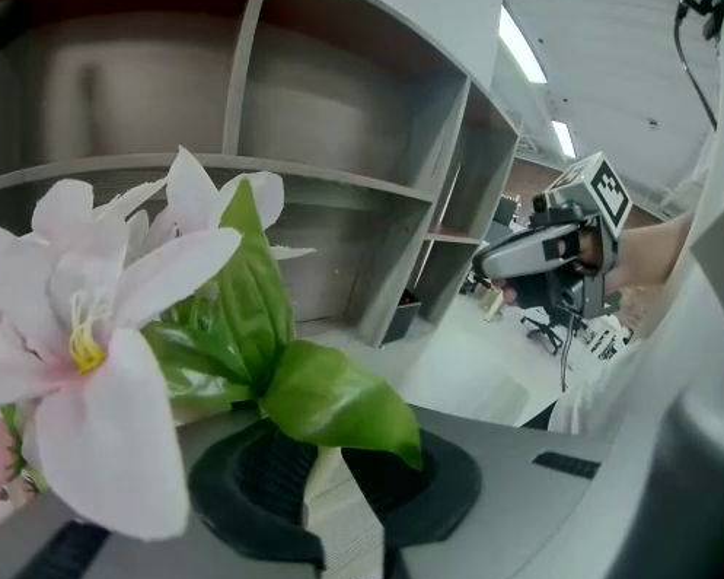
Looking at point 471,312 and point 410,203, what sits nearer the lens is point 410,203.
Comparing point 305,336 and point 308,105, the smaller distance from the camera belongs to point 308,105.
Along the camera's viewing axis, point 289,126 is 0.270 m out.
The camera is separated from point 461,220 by 0.562 m.
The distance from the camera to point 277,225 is 0.352 m.
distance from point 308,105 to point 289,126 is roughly 0.045 m
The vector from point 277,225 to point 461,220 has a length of 0.467 m.
